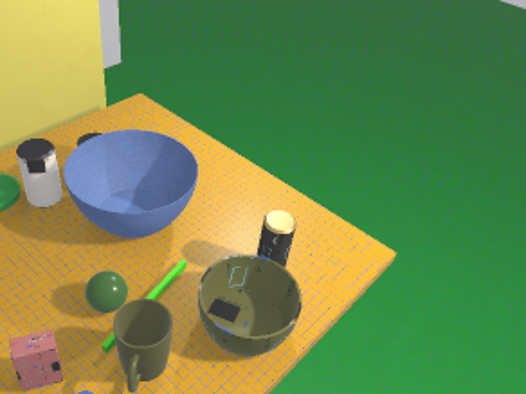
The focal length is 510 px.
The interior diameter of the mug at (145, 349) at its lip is 0.07 m.
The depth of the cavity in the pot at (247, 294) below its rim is 0.07 m.
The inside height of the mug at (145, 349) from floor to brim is 0.10 m.
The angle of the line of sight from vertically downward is 49 deg.
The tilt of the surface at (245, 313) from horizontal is 0 deg.
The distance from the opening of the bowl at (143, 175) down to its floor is 0.11 m.
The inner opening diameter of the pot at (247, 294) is 0.15 m.
